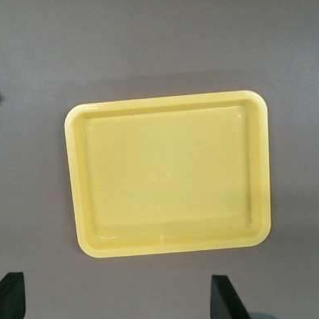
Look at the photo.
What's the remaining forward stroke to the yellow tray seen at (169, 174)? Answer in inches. 15.6 in
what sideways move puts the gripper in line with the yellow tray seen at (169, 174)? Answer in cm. Right 6.2 cm
